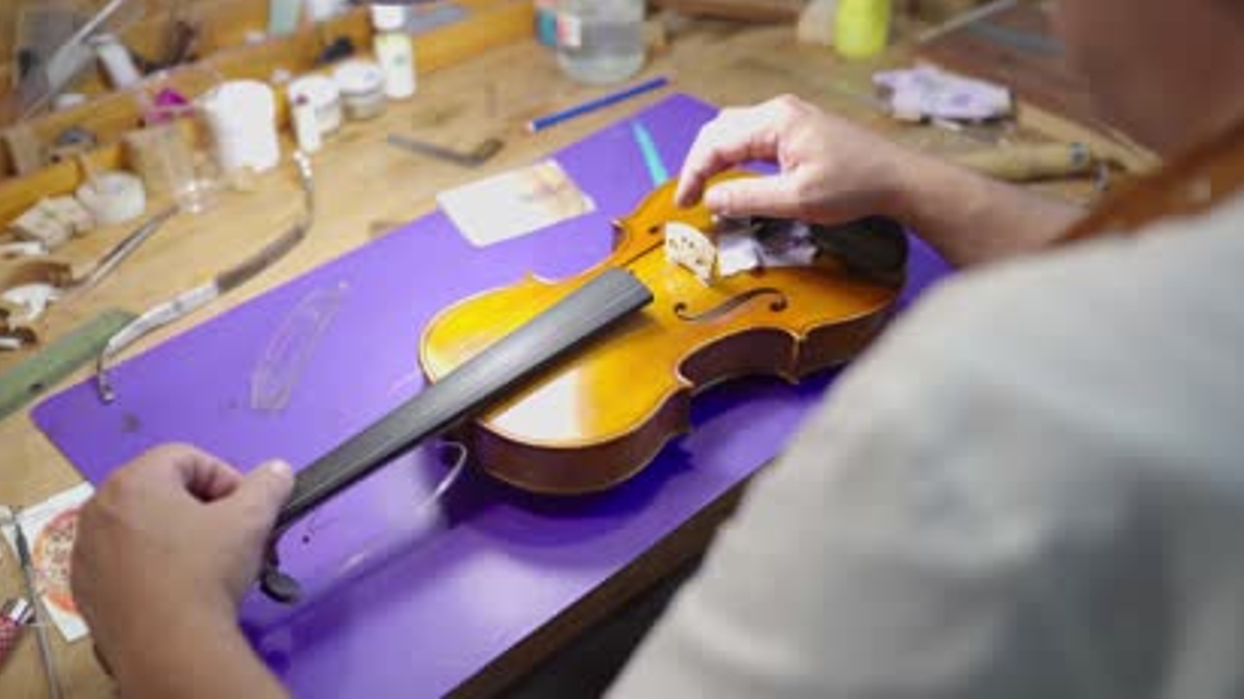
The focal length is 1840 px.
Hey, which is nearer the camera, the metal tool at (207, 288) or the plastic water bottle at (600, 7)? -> the metal tool
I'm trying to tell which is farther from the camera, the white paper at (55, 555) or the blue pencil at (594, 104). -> the blue pencil
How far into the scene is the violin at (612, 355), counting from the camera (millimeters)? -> approx. 1266 millimeters
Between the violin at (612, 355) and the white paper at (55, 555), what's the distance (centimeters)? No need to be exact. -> approx. 40 centimeters
